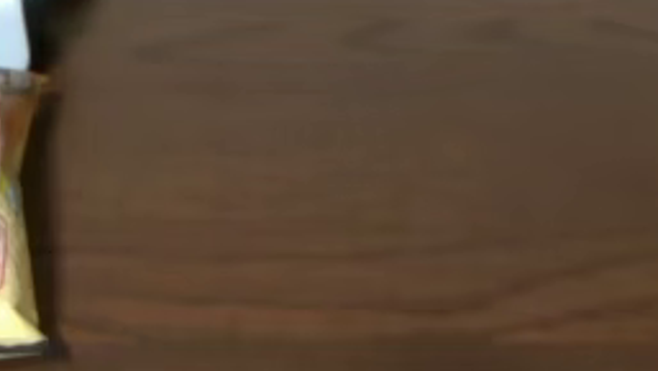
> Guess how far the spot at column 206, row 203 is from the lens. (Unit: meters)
Looks like 0.395 meters.
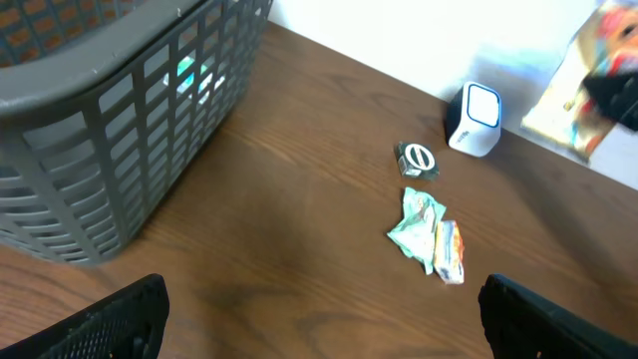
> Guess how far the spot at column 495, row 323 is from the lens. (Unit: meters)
Looks like 0.084 meters.
